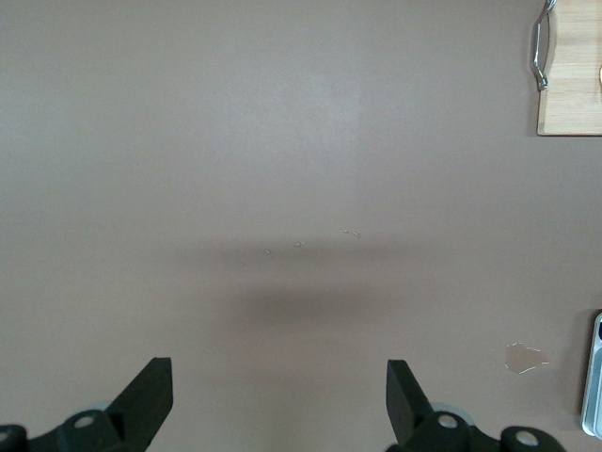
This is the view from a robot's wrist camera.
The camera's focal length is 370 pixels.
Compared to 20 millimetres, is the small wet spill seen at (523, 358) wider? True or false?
true
